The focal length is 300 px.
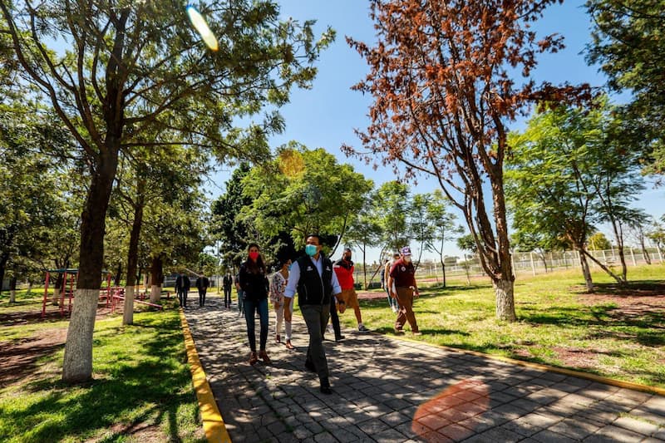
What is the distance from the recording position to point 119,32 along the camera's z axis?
18.9 ft

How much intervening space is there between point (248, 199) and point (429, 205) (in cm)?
1946

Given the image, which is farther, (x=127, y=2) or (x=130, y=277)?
(x=130, y=277)

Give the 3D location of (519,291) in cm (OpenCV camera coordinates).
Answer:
(1031, 384, 1628)

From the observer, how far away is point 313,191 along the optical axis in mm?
17375

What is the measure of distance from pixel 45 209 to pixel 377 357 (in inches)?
810

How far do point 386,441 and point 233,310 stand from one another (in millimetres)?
15681

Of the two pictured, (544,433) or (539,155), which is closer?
(544,433)

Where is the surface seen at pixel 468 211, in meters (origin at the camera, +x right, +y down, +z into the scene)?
(4.01, -0.29, 8.73)

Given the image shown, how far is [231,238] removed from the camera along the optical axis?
3594 cm

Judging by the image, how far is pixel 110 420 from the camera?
3.52 meters

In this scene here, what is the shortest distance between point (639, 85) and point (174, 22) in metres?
13.3

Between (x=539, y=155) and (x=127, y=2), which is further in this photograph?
(x=539, y=155)

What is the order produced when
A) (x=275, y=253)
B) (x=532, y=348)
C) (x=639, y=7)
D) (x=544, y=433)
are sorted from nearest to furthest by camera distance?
(x=544, y=433)
(x=532, y=348)
(x=639, y=7)
(x=275, y=253)

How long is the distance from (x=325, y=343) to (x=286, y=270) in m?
2.36

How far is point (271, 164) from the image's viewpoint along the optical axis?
879 cm

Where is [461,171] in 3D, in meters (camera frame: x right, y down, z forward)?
(3.79, -1.46, 8.67)

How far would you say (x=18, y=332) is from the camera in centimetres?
1080

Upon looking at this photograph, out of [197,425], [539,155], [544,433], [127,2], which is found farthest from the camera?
[539,155]

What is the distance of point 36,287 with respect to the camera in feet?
206

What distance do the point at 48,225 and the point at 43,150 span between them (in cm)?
1441

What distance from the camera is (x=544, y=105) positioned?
305 inches

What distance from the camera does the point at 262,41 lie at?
253 inches
